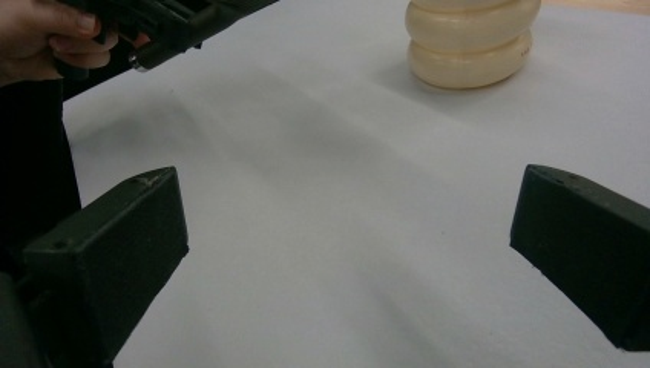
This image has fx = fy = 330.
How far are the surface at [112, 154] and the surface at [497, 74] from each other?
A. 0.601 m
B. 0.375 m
B
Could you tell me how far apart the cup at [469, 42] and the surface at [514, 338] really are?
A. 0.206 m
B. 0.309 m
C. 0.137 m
A
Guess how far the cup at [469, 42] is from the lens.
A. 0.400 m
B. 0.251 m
B
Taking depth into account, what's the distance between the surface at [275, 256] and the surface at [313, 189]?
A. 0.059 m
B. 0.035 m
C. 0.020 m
A
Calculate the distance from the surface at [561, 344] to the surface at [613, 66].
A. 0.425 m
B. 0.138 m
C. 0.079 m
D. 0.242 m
D
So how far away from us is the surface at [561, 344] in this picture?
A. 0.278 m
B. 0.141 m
B
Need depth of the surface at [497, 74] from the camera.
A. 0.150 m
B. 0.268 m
B
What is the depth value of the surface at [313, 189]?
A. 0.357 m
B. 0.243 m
B
